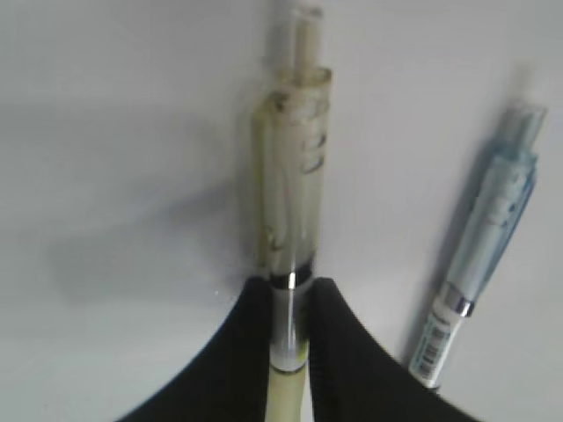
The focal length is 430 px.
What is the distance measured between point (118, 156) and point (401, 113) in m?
0.07

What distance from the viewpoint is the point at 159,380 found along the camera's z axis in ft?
0.46

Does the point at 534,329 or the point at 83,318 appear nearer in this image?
the point at 83,318

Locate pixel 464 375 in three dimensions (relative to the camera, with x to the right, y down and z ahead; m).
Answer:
(0.070, 0.068, 0.166)

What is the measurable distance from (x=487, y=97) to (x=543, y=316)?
0.303 feet

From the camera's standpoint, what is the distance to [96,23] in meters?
0.08

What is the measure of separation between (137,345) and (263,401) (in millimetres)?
54

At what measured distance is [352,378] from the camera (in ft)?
0.24

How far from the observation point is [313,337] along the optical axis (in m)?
0.10

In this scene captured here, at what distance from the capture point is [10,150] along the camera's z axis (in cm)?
9.4

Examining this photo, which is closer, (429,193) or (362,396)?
(362,396)

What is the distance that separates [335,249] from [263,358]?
0.135 ft

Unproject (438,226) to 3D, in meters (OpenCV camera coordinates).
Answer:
(0.045, 0.008, 0.126)

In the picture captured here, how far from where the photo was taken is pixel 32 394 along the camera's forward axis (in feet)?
0.44

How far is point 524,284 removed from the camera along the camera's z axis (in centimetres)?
14.4

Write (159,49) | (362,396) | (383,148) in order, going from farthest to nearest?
(383,148)
(159,49)
(362,396)

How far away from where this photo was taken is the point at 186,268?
118mm

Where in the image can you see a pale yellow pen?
(291,202)
